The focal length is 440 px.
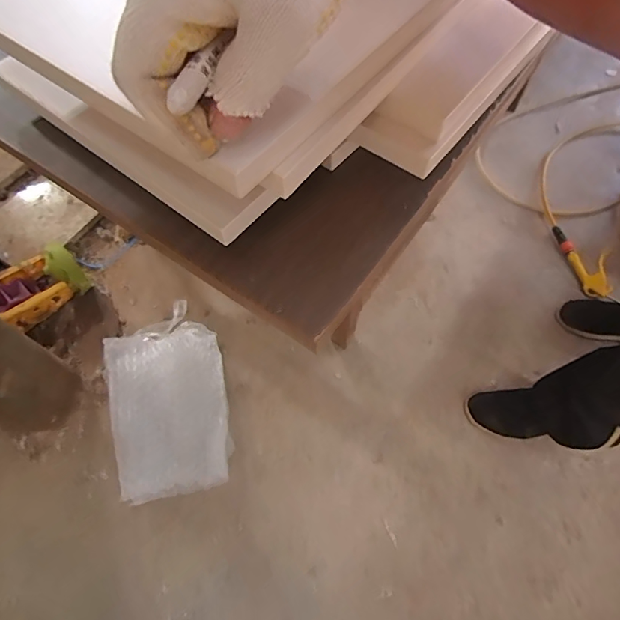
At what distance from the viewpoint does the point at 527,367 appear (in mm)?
966

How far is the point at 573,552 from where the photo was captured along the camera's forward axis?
32.49 inches

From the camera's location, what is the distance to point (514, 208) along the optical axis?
3.701 feet

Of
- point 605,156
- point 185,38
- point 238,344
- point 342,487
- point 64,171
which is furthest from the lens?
point 605,156

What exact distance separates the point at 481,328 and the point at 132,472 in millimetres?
798

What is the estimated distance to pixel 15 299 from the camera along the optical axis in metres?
0.99

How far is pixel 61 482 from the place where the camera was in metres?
0.88

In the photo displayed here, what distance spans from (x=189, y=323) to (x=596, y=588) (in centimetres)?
93.9

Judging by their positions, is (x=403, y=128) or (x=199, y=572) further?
(x=199, y=572)

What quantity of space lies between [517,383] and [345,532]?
1.561ft

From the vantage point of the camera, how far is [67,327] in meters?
1.02

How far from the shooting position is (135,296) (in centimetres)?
103.9

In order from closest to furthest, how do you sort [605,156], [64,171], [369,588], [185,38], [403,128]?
[185,38] → [403,128] → [64,171] → [369,588] → [605,156]

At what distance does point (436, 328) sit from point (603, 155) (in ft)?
2.48

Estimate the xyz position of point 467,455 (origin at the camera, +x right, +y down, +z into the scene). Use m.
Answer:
(0.316, 0.292, 0.886)

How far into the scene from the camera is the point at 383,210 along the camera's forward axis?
0.34 metres

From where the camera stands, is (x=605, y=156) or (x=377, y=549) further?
(x=605, y=156)

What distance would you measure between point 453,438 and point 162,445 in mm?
584

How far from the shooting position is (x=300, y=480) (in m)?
0.90

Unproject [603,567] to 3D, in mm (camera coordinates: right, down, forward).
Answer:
(542, 476, 818)

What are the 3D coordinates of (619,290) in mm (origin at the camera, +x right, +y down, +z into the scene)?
(739, -47, 1056)

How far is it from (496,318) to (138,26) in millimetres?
997

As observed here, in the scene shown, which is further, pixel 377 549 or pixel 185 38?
pixel 377 549
